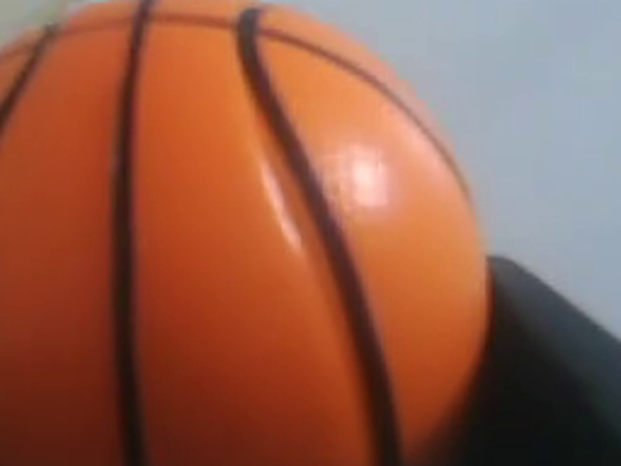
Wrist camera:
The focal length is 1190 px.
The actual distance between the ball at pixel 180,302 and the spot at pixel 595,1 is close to 17.0cm.
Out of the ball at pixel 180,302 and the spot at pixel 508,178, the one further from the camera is the spot at pixel 508,178.
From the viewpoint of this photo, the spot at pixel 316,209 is 9.7cm away.
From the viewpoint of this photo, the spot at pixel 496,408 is 10.9cm away.
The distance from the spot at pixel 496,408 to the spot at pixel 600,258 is 13.2cm.
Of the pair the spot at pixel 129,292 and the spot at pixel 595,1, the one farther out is the spot at pixel 595,1.
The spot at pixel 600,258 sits 23.5cm from the camera.
